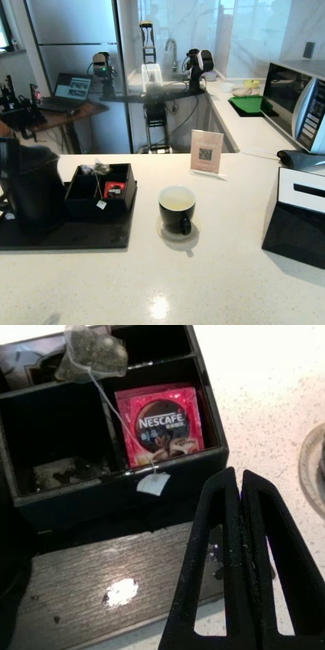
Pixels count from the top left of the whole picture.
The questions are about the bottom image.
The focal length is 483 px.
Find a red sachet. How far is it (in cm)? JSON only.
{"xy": [160, 425], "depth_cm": 38.0}
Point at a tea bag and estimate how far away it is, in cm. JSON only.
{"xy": [93, 354], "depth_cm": 34.2}
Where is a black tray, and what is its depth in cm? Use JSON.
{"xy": [78, 609], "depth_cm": 37.8}
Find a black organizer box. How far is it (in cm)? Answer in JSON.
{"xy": [108, 482], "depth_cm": 34.8}
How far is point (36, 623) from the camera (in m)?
0.371
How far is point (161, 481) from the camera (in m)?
0.363
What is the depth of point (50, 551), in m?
0.390
